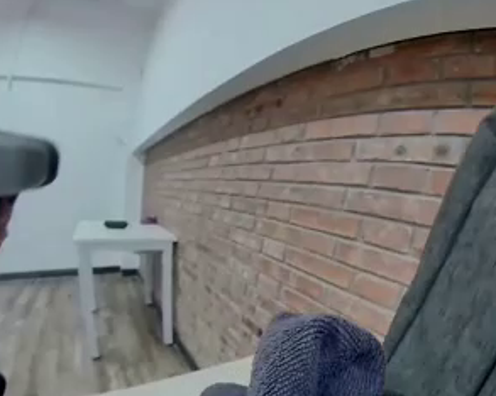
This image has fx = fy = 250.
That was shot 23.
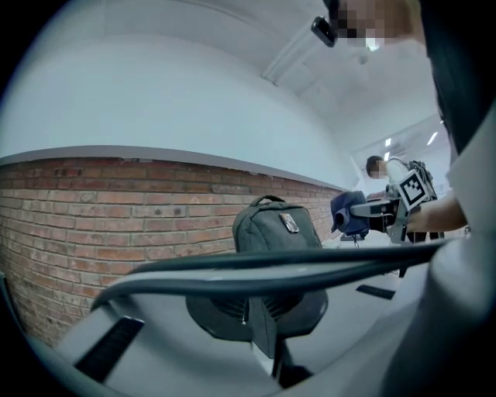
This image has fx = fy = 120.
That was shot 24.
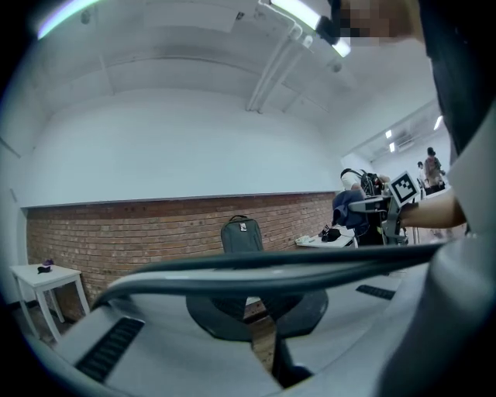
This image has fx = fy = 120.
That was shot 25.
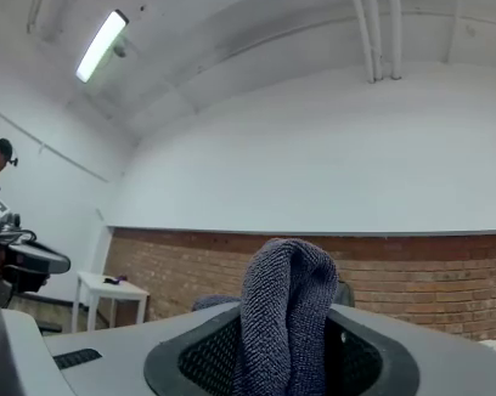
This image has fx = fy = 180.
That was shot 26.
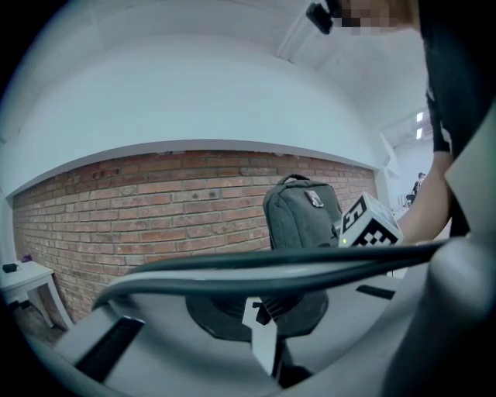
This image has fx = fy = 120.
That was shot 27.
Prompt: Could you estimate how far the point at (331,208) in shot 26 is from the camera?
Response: approximately 93.5cm

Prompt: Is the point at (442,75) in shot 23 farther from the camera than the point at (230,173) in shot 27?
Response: no

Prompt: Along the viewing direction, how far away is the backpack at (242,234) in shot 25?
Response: approximately 77.8cm

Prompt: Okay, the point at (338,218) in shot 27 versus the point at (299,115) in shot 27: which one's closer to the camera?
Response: the point at (338,218) in shot 27

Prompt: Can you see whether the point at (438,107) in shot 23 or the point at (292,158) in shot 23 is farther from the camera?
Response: the point at (292,158) in shot 23

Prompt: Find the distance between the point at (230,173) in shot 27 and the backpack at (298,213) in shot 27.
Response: approximately 42.8cm

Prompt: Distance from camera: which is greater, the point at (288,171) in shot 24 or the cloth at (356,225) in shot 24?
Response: the point at (288,171) in shot 24

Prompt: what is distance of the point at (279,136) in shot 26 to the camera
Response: approximately 139.4cm

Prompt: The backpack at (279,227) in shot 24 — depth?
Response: approximately 29.9cm

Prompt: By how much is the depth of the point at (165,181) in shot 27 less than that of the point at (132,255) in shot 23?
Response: 238.9cm

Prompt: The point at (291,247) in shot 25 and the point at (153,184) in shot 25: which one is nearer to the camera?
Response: the point at (153,184) in shot 25

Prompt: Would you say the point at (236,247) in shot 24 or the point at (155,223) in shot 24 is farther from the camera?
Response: the point at (155,223) in shot 24

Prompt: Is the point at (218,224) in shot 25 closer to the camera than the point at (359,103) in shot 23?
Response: no

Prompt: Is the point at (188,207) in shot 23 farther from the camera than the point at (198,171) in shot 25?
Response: yes

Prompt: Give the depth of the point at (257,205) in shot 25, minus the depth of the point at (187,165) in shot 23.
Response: -24.8cm

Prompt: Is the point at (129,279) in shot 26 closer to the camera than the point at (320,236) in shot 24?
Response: no

